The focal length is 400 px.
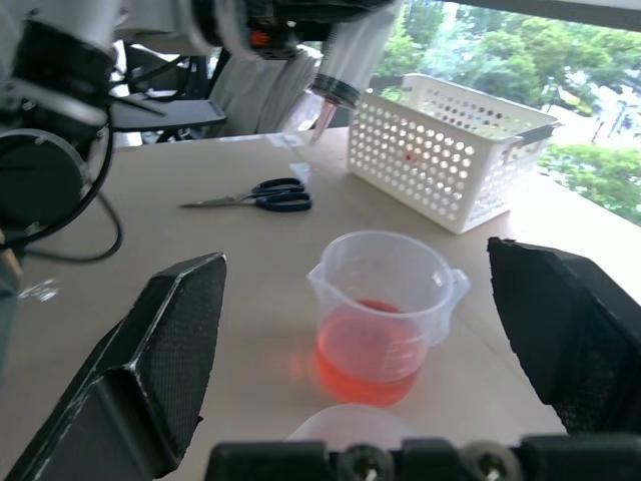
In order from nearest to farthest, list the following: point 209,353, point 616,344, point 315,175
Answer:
point 616,344, point 209,353, point 315,175

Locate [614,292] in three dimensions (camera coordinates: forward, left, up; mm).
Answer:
(66, -50, -8)

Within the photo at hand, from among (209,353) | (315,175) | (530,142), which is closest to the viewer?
(209,353)

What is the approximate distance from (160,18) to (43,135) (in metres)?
0.107

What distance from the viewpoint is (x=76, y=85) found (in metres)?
0.255

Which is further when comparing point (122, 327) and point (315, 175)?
point (315, 175)

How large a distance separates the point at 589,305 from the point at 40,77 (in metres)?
0.308

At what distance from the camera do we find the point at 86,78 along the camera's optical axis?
0.257 metres

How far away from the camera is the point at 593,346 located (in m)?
0.063

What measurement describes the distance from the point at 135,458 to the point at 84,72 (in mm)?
270

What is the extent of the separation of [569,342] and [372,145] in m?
0.539

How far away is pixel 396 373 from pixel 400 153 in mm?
335

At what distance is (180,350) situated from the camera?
0.072 metres

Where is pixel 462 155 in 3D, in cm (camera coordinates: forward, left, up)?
(45.4, -16.8, 10.0)

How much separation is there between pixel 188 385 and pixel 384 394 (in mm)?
250

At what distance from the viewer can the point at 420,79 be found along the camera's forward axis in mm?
630

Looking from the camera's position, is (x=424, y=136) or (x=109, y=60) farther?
(x=424, y=136)

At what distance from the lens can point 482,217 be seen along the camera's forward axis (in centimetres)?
51.3

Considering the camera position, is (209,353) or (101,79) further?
(101,79)

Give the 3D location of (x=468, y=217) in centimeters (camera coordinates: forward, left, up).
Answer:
(48.5, -18.7, 3.1)

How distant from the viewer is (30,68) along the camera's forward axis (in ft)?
0.800

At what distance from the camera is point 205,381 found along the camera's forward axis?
84 millimetres

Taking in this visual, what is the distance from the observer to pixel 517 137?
436 mm
